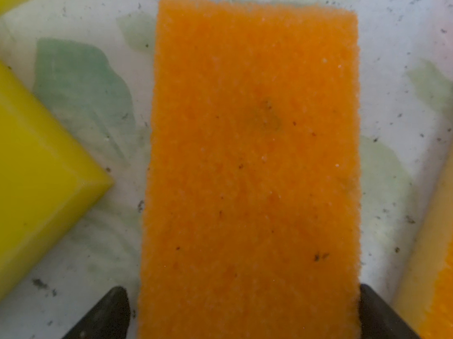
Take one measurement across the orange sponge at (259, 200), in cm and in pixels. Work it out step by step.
True size ≈ 6.6 cm
Edge pixels: (145, 198), (360, 203)
Size in pixels = √((360 - 145)² + (203 - 198)²) = 215 px
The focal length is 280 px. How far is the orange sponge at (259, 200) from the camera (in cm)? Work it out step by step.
Depth = focal length · true size / size in pixels = 280 · 6.6 / 215 = 8.6 cm
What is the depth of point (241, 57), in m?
0.090
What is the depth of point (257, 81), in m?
0.090
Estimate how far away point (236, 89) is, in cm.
8.9
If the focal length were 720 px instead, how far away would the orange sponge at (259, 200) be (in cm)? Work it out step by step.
Depth = focal length · true size / size in pixels = 720 · 6.6 / 215 = 22.1 cm
